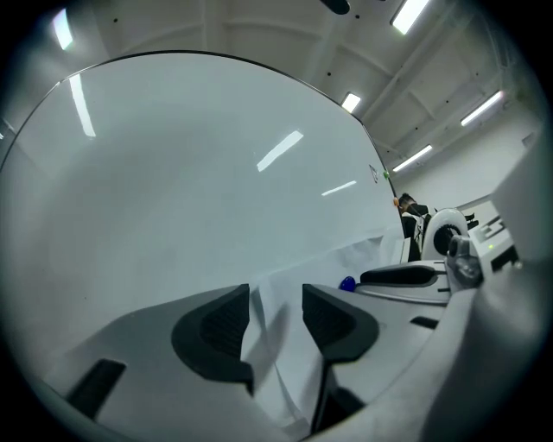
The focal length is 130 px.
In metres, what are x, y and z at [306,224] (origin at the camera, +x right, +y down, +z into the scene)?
(0.035, 0.005, 0.149)

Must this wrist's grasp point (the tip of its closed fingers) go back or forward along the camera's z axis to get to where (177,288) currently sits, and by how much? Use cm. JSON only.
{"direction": "back", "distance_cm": 3.0}

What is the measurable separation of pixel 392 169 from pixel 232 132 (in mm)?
4642

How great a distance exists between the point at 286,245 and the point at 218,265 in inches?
2.65

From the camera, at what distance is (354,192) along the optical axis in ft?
0.722

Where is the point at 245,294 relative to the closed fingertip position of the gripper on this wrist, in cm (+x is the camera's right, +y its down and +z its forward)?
(-2.9, -0.1, -2.7)

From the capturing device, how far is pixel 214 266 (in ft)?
0.321

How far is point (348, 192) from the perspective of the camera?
8.22 inches

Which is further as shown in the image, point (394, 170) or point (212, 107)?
point (394, 170)

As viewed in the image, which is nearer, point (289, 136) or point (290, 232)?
point (290, 232)

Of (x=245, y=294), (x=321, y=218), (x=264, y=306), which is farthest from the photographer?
(x=321, y=218)

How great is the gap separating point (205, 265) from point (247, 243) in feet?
0.133

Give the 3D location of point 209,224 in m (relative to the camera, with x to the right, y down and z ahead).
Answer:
(-0.057, 0.004, 0.104)

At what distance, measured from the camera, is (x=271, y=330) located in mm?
100

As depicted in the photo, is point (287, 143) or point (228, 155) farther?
point (287, 143)

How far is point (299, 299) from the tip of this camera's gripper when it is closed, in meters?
0.033

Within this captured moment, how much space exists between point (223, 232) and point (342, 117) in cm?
49.6

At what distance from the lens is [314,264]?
0.139 meters

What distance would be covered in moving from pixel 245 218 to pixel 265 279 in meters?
0.059

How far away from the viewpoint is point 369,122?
7.211 feet

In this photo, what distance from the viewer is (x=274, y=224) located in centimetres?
13.1

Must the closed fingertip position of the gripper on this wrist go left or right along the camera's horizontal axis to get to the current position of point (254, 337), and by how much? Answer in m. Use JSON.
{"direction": "left", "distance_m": 0.027}

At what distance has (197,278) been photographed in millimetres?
89

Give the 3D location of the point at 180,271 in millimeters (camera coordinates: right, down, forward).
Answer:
(-75, 40, 85)

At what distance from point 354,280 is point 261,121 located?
0.265 meters

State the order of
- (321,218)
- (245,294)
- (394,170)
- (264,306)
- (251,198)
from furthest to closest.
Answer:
(394,170) → (321,218) → (251,198) → (264,306) → (245,294)

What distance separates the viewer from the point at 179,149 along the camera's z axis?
10.5 centimetres
